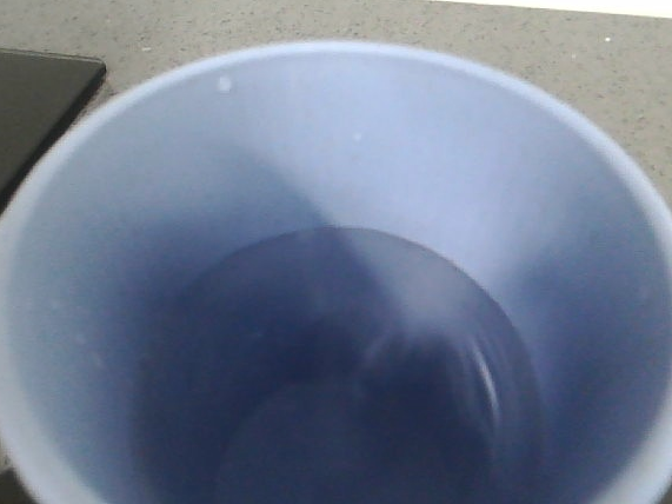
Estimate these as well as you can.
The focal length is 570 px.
Question: From the camera's point of view, is the spot at pixel x=370, y=352 or the spot at pixel x=240, y=59 farther away?
a: the spot at pixel x=370, y=352 b: the spot at pixel x=240, y=59
Answer: a

Question: Camera-to-spot at pixel x=447, y=224 range?
a: 7.5 centimeters b: 12.1 centimeters c: 19.5 centimeters
Answer: b

Question: Give me the direct distance from the spot at pixel x=447, y=224 to the spot at pixel x=240, y=59.
a: 5.3 centimeters b: 15.5 centimeters c: 9.1 centimeters d: 3.1 centimeters
Answer: a

